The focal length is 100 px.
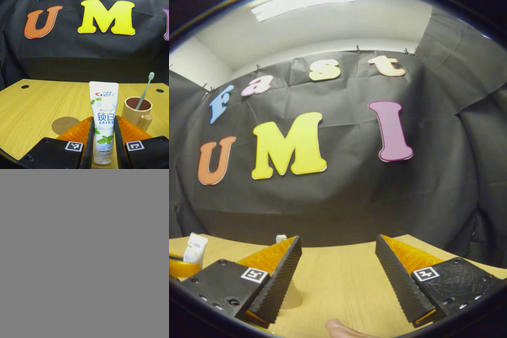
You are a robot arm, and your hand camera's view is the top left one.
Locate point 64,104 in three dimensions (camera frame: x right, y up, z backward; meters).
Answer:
(-0.088, -0.097, -0.398)

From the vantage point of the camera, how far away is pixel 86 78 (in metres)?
0.61

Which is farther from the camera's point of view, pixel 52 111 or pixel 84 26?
pixel 84 26

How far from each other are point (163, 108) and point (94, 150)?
1.267 ft

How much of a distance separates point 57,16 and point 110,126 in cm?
69.0

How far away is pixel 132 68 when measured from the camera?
21.53 inches

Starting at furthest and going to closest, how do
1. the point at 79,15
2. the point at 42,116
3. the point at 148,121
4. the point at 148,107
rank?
the point at 79,15
the point at 42,116
the point at 148,107
the point at 148,121

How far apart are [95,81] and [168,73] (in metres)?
0.56

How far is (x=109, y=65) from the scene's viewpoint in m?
0.56

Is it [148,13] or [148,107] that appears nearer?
[148,107]

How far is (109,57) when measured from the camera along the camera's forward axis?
0.54 metres

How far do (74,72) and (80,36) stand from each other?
25.6 cm

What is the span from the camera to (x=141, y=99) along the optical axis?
0.21 metres

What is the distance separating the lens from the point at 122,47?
1.653ft

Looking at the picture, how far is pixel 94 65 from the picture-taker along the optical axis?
0.57 metres

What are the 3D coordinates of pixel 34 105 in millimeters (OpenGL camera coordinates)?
(-228, -105, -384)

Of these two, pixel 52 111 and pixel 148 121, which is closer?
pixel 148 121

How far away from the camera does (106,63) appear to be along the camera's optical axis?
556 mm

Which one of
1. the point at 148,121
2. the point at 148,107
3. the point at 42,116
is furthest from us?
the point at 42,116

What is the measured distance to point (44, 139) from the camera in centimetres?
7.4

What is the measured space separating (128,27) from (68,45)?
0.38 metres

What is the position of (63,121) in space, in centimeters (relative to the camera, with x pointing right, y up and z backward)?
(-7.5, -14.2, -30.2)

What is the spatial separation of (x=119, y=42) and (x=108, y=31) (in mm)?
102
